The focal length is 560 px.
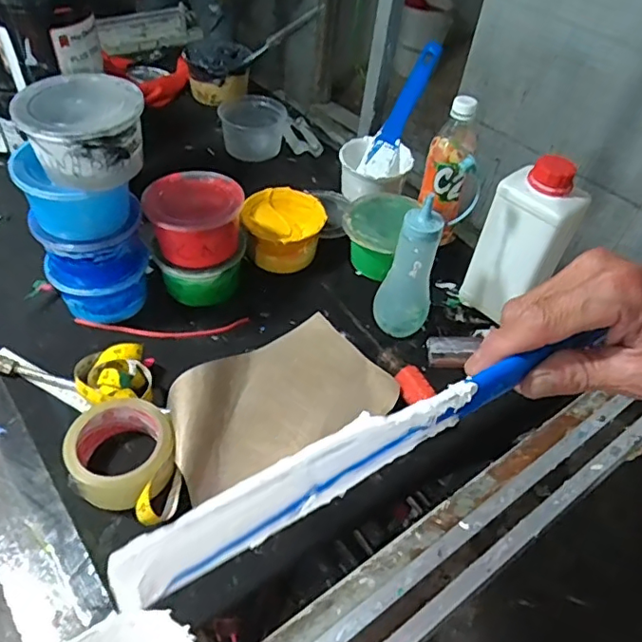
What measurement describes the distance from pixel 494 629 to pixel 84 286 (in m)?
1.17

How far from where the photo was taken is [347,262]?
2.583 ft

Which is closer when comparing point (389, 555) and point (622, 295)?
point (622, 295)

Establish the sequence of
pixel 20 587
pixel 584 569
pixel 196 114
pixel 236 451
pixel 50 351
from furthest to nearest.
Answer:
1. pixel 584 569
2. pixel 196 114
3. pixel 50 351
4. pixel 236 451
5. pixel 20 587

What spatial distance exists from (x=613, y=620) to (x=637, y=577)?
0.403 ft

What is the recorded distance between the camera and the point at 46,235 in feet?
1.95

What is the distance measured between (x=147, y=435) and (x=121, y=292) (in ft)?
0.60

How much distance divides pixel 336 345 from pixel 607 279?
430 mm

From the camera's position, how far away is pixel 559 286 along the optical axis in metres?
0.29

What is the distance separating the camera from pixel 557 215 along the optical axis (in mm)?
623

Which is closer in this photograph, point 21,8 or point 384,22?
point 21,8

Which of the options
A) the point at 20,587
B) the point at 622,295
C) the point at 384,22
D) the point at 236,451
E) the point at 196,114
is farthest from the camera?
the point at 196,114

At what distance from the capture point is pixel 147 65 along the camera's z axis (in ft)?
3.74

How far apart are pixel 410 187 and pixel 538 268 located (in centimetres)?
26.8

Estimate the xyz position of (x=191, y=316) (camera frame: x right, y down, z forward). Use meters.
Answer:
(-0.164, -0.005, 0.707)

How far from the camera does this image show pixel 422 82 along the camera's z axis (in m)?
0.95

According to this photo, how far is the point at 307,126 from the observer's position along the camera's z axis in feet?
3.34

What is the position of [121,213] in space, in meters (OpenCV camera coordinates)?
(-0.217, -0.117, 0.608)

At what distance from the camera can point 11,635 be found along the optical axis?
1.513 ft

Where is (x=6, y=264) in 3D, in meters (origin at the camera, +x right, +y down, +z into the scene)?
(-0.423, -0.076, 0.751)

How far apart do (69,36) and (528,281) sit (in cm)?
59.7

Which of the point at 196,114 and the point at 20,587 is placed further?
the point at 196,114

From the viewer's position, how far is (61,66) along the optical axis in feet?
2.07
